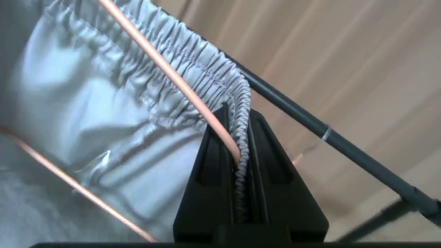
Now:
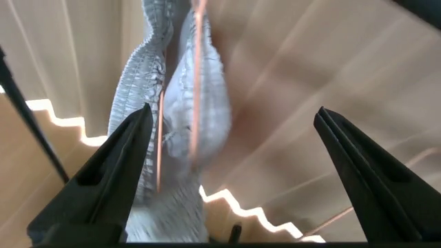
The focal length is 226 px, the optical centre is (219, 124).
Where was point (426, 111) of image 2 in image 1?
[319, 166]
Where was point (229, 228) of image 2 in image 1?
out of view
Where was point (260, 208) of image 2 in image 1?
out of view
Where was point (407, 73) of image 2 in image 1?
[300, 137]
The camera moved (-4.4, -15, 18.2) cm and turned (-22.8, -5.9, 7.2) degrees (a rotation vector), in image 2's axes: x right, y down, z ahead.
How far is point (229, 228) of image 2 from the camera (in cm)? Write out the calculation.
Same point in image 1: out of view, so can't triangulate
Depth: about 109.6 cm
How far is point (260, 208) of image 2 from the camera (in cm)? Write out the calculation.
Same point in image 1: out of view, so can't triangulate
Depth: about 101.4 cm
